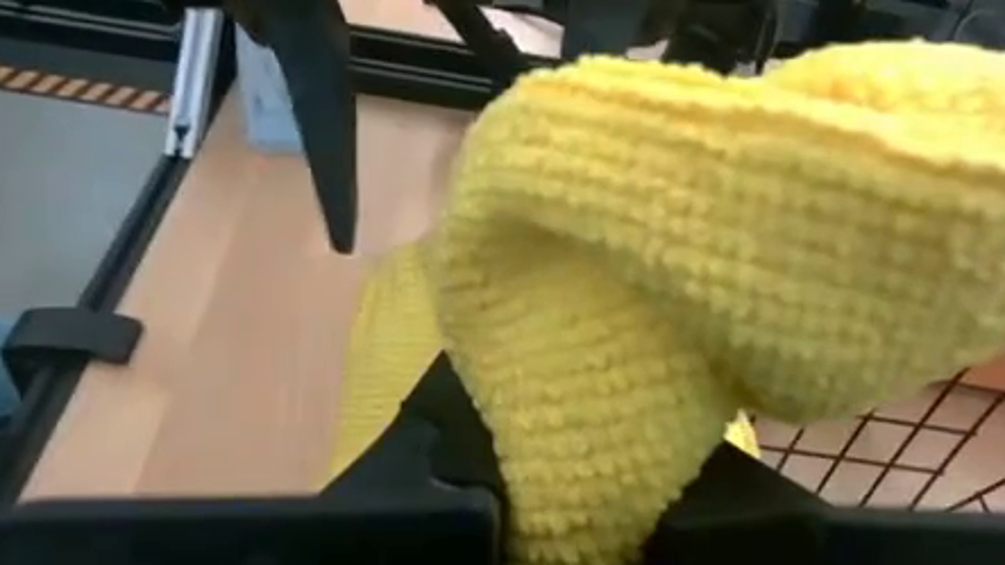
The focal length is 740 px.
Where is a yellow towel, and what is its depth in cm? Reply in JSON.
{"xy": [720, 248], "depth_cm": 6.3}
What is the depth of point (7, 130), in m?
1.640
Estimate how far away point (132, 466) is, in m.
0.321
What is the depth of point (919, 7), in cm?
197.0
